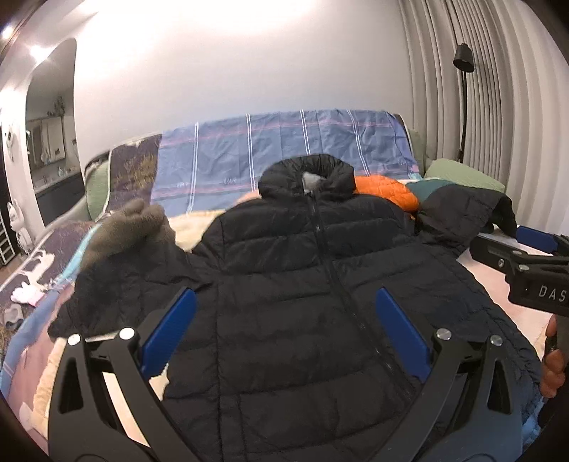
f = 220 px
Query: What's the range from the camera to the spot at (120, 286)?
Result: 277mm
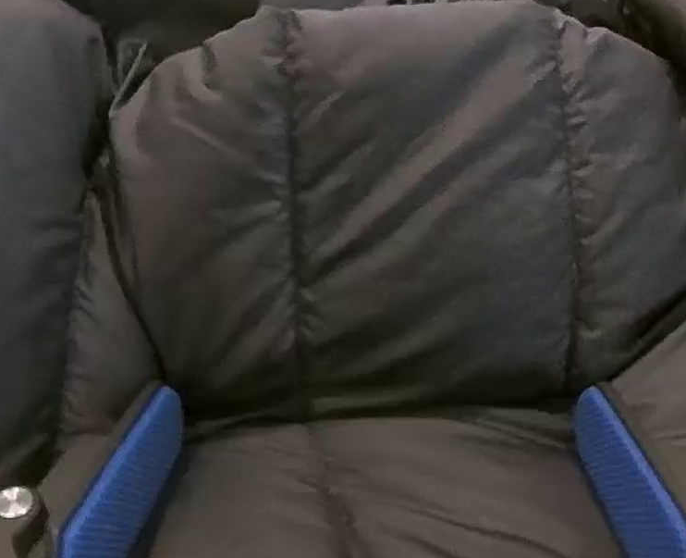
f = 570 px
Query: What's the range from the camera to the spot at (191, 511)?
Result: 97mm
